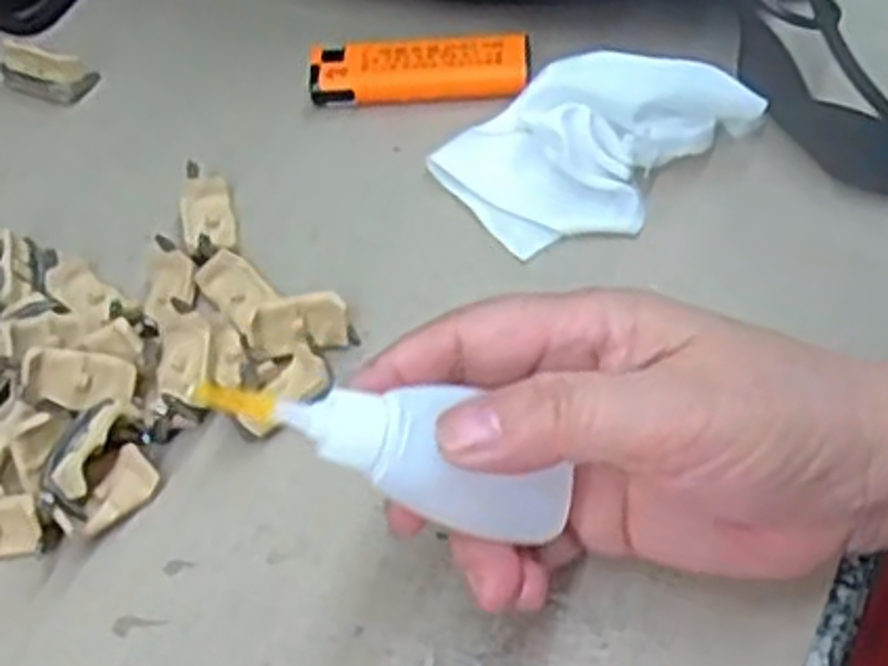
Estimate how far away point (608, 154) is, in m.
0.383
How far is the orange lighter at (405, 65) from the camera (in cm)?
43.7
